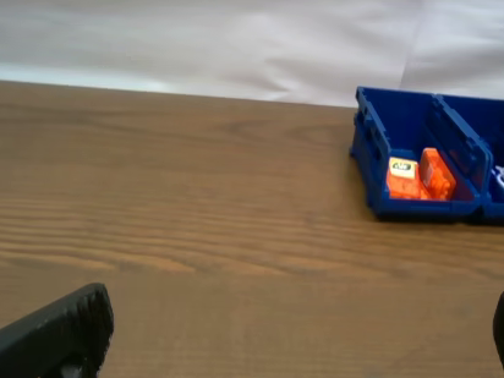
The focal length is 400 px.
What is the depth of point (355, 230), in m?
0.376
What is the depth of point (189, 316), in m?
0.279
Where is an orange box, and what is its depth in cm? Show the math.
Position in the image: (438, 180)
Edge pixels: (422, 154), (449, 200)
Span in pixels = √((449 − 422)² + (200 − 154)²) = 53 px
True span ≈ 5.5 cm
Distance = focal length × true span ÷ span in pixels = 400 × 5.5 ÷ 53 = 41.5 cm
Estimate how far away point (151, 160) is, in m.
0.435
